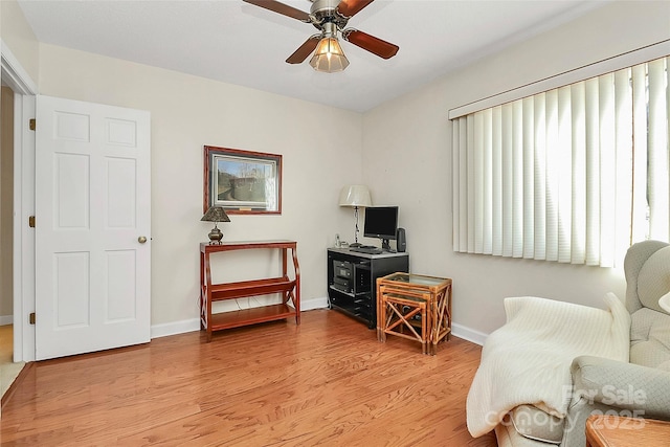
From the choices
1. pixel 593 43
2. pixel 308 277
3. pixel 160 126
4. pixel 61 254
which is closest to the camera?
pixel 593 43

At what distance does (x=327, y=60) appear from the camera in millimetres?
1731

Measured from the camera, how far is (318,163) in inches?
152

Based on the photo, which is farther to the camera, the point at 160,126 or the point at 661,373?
the point at 160,126

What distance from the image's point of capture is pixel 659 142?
5.82 feet

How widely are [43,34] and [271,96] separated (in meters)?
1.90

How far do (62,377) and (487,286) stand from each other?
131 inches

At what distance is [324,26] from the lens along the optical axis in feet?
5.31

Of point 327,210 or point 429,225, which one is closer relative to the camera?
point 429,225

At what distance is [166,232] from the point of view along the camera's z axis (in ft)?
9.77

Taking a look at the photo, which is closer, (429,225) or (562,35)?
(562,35)

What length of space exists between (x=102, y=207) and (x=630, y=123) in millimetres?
3822

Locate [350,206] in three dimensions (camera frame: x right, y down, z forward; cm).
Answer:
(20, -22, 409)

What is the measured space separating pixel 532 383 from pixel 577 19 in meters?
2.37

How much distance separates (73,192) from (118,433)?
187 centimetres

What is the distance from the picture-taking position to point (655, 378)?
1.00m

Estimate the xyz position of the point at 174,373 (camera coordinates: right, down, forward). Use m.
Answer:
(-1.16, 1.08, 2.24)

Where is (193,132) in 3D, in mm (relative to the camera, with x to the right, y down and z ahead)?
(-1417, -910, 3102)

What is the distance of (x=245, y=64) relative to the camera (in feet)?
9.36

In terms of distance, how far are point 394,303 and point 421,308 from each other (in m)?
0.28

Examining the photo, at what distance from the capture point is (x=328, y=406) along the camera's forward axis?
6.02ft

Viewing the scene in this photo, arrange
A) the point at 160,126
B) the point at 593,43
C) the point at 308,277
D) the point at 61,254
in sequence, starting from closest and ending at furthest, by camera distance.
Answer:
the point at 593,43, the point at 61,254, the point at 160,126, the point at 308,277

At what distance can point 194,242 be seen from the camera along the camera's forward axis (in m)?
3.11
